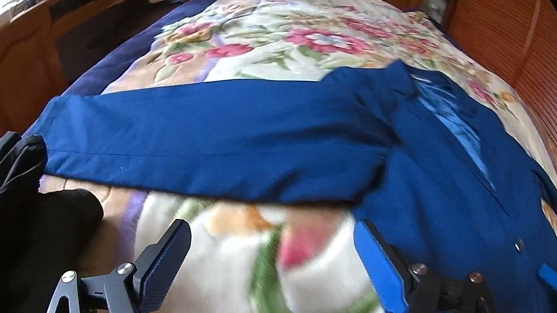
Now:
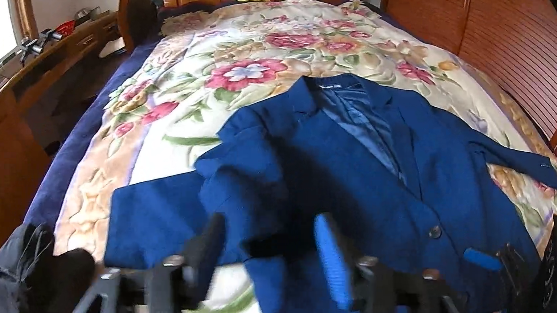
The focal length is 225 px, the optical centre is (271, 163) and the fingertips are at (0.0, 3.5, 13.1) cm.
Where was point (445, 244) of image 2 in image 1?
[526, 258]
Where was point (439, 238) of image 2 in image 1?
[521, 251]
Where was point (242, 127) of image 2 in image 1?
[346, 84]
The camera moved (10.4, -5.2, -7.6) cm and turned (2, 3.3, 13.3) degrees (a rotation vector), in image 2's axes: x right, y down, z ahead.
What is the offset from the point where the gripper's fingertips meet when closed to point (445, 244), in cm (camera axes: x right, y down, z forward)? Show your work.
Match in image 1: (526, 258)
Lens distortion: too large to triangulate
Depth by eye: about 19.9 cm
Right of the camera: about 21.3 cm
Down from the camera: about 9.9 cm
From the fingertips = (right, down, depth) - fingertips = (21.3, 9.9, 19.9) - (0.0, 3.5, 13.1) = (21.3, 6.4, 6.8) cm
Between the fingers? no
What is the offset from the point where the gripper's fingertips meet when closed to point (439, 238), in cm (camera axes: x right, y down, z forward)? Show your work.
Match in image 1: (521, 251)
Lens distortion: too large to triangulate
Depth by eye: about 20.8 cm
Right of the camera: about 20.7 cm
Down from the camera: about 9.2 cm
From the fingertips = (right, down, depth) - fingertips = (20.7, 9.2, 20.8) - (0.0, 3.5, 13.1) = (20.7, 5.7, 7.7) cm
Between the fingers? no
